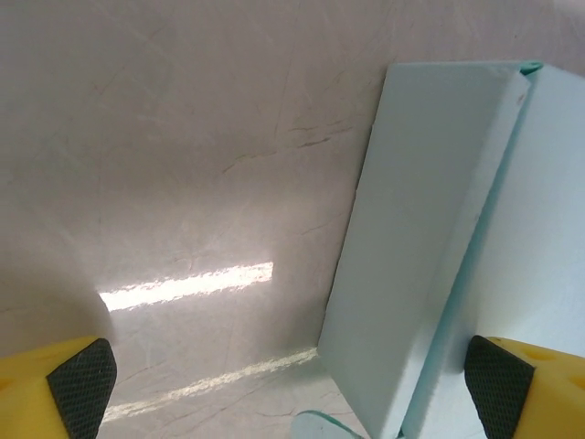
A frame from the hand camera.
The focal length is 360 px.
<question>For pixel (243,204) and pixel (101,114), how much farther from the camera is the first? (in cm) Answer in JSON.</question>
<answer>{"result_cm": 2.2}</answer>
<question>Pixel (462,390): how much farther than pixel (84,39)? (in cm) Answer in JSON.</question>
<answer>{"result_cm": 3.1}</answer>
<question>Relative to the camera, is pixel (88,238) nearer than pixel (340,146)? Answer in JSON.</question>
<answer>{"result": true}</answer>
